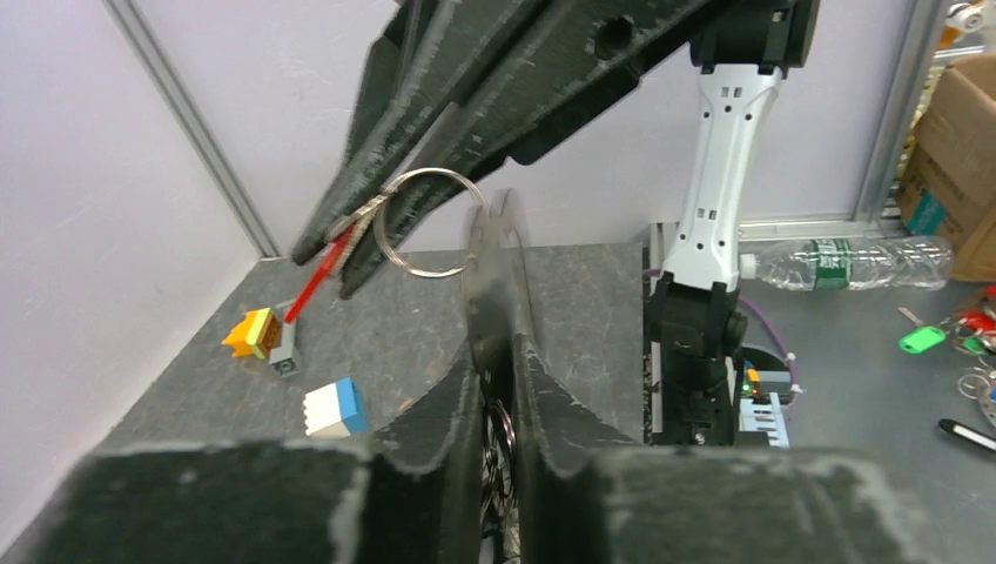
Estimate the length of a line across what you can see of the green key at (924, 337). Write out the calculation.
Real size ≈ 4.9 cm
Edges: (902, 349), (941, 330)
Size in pixels = √((941 − 902)² + (349 − 330)²) = 43 px
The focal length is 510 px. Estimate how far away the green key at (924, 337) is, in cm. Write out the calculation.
Distance from the camera = focal length × real size ÷ size in pixels = 510 × 4.9 ÷ 43 = 58.1 cm
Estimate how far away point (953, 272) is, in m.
0.584
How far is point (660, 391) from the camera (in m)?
0.559
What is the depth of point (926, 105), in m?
0.620
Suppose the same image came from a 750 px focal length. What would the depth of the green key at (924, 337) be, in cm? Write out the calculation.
Distance from the camera = focal length × real size ÷ size in pixels = 750 × 4.9 ÷ 43 = 85.5 cm
